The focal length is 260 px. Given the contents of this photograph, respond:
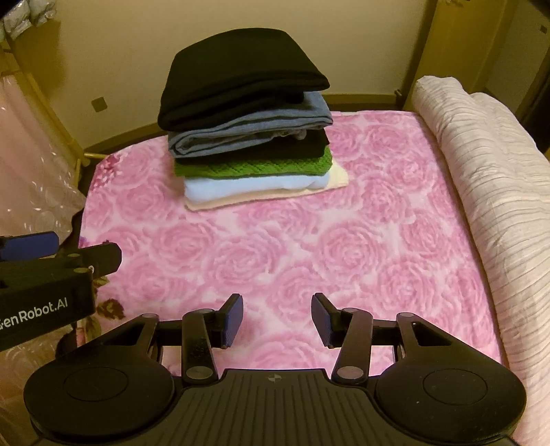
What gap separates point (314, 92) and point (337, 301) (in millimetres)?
363

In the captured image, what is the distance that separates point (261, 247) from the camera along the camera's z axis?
0.474 meters

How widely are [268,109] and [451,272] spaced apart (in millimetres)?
481

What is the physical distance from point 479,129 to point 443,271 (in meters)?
0.387

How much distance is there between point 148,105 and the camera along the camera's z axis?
1231mm

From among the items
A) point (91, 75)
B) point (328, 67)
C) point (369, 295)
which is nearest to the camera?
point (369, 295)

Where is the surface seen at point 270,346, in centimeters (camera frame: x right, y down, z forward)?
(-0.8, 16.7, 36.9)

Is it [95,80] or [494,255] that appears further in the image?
[95,80]

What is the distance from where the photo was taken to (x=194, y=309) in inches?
16.38

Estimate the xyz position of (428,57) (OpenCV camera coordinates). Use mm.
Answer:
(937, -1101, 1063)

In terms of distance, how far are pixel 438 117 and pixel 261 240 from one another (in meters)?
0.574

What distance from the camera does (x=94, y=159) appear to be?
4.028 feet

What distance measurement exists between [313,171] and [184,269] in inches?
11.65

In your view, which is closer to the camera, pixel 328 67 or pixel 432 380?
pixel 432 380

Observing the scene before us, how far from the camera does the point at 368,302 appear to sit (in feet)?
1.437

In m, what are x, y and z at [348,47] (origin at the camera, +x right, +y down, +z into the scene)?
(0.429, -1.120, 1.154)

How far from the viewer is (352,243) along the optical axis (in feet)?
1.593

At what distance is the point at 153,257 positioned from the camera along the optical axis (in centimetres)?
44.9

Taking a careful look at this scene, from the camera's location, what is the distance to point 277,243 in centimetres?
47.9

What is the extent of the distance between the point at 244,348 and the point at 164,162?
1.448 ft

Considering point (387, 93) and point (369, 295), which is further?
point (387, 93)

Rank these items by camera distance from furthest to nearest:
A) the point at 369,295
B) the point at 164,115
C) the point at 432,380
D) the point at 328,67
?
the point at 328,67 → the point at 369,295 → the point at 164,115 → the point at 432,380

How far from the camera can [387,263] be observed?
1.539 ft
